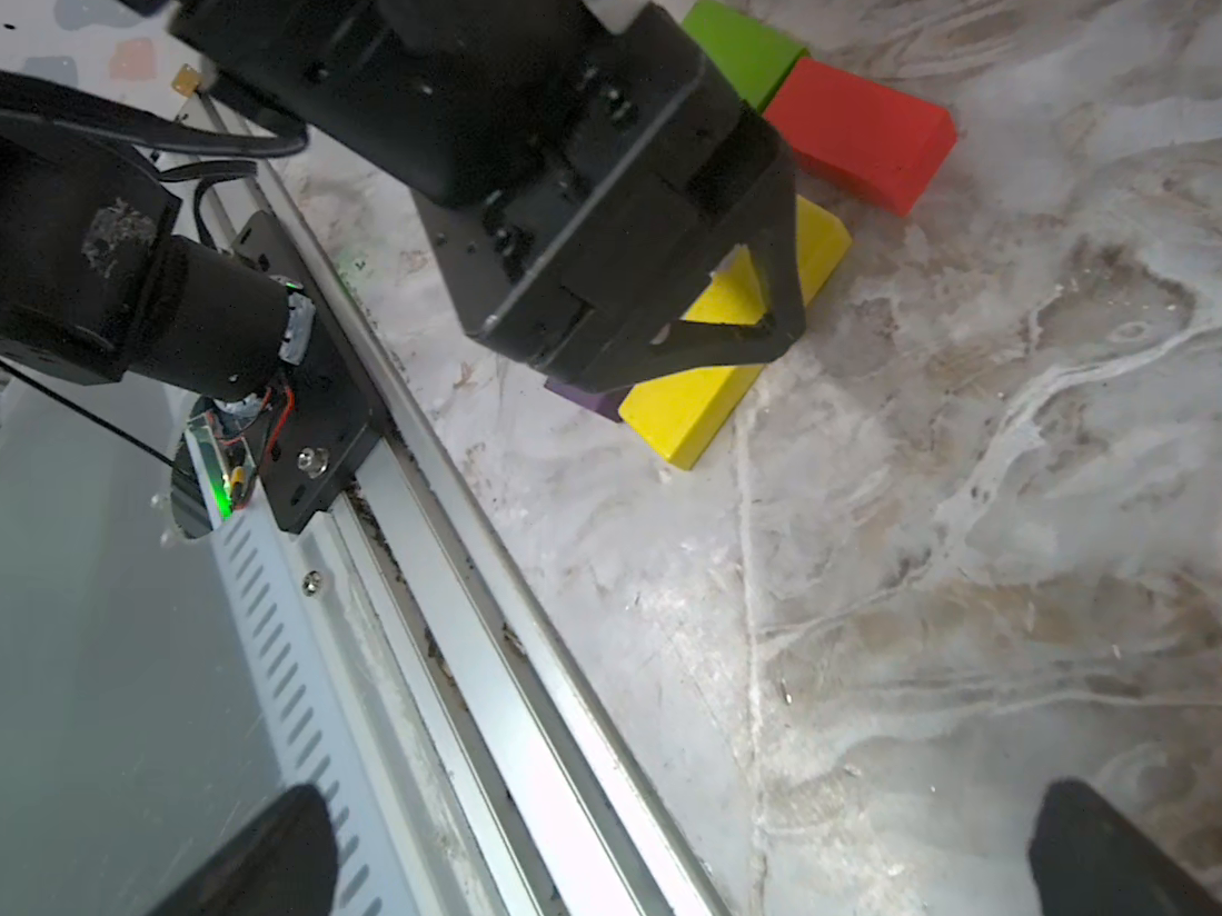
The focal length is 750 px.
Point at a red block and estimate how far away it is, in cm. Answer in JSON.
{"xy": [871, 135], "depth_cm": 23.3}
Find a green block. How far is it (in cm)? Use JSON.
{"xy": [752, 51], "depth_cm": 26.9}
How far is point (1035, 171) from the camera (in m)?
0.219
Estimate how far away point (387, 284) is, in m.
0.367
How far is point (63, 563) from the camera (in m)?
0.445
